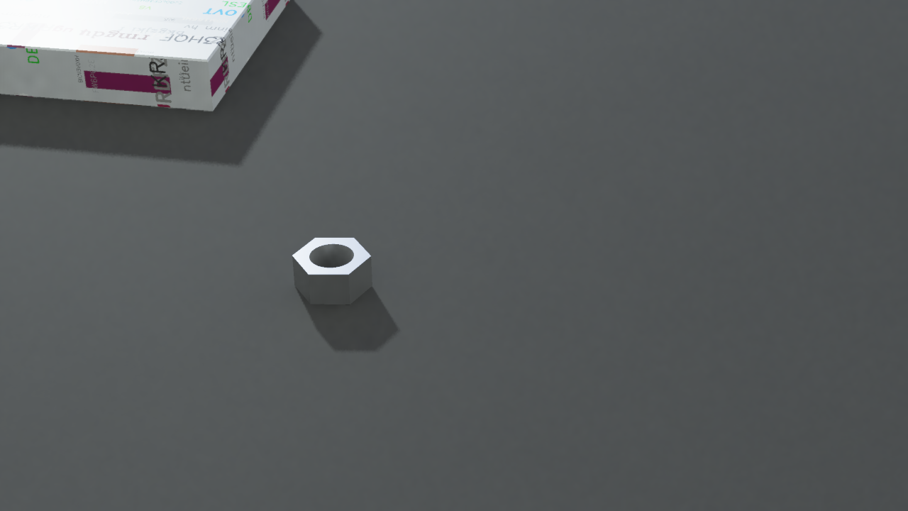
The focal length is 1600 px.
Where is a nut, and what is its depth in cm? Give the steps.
Location: (332, 270)
Opposite edges: (294, 271), (371, 271)
Size in the image = 371 - 294 = 77 px
Physical size ≈ 2.9 cm
Distance = focal length · physical size / size in the image = 1600 · 2.9 / 77 = 60.3 cm
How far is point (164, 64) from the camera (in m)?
0.723
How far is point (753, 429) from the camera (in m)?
0.533
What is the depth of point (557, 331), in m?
0.582
